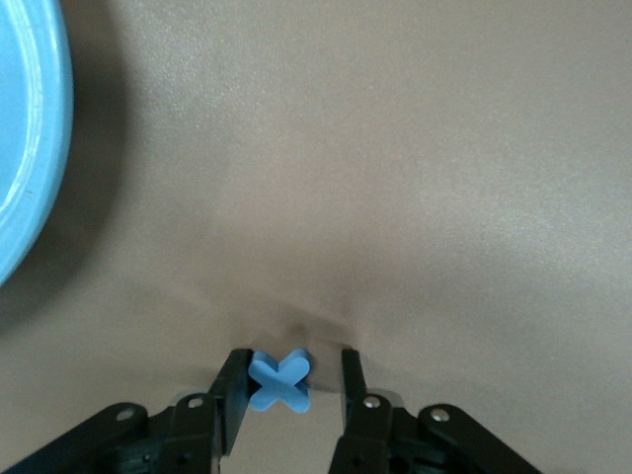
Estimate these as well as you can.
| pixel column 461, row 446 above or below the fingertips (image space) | below |
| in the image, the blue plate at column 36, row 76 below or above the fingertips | above |
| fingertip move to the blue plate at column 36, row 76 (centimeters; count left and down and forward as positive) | [7.3, -11.5, -4.2] |
